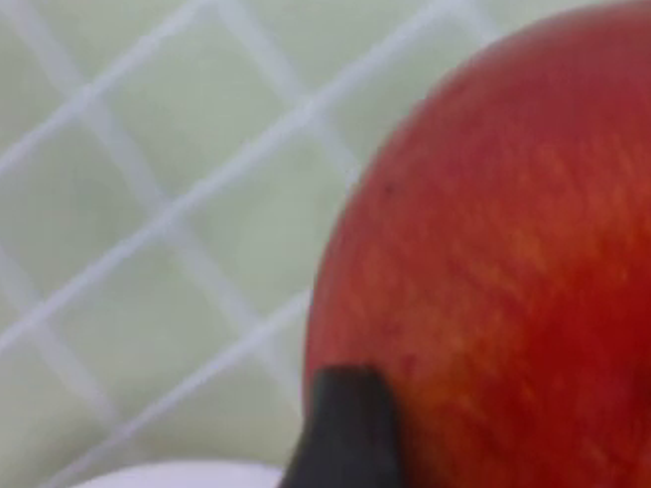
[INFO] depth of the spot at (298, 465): 9 centimetres
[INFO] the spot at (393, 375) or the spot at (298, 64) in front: the spot at (393, 375)
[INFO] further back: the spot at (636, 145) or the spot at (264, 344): the spot at (264, 344)
